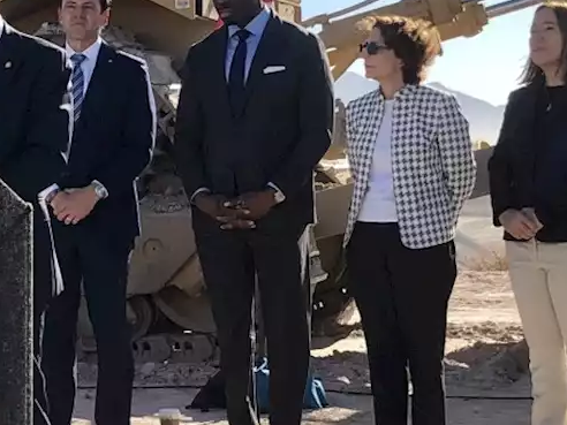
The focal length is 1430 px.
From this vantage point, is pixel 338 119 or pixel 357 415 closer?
pixel 357 415

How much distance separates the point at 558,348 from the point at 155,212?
2909 millimetres

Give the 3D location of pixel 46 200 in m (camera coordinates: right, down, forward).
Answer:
(-0.69, -0.03, 4.17)

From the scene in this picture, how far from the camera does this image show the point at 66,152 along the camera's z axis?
11.1 ft

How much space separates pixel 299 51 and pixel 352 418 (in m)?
1.91

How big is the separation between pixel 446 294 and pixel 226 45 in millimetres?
1185

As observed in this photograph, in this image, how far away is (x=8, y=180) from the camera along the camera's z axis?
3.28m

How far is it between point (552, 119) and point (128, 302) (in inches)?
128

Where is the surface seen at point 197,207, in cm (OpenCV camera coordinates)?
(-31, -2, 516)

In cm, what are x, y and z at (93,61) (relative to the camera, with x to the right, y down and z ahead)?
(-70, -56, 523)

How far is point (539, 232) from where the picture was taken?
4.81 meters

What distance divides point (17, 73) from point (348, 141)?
2.11 metres

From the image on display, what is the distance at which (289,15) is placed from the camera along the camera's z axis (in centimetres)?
930

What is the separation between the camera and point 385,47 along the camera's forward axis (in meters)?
5.10

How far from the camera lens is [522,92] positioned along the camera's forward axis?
4.97 metres

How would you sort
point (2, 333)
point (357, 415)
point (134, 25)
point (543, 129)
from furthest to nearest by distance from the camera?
1. point (134, 25)
2. point (357, 415)
3. point (543, 129)
4. point (2, 333)

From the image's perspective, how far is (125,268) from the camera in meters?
5.30

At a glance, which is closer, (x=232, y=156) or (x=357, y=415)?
(x=232, y=156)

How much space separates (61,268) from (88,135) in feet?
1.62

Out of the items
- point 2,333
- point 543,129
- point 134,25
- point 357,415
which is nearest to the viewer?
point 2,333

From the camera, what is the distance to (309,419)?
623 cm

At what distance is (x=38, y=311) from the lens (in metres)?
3.32
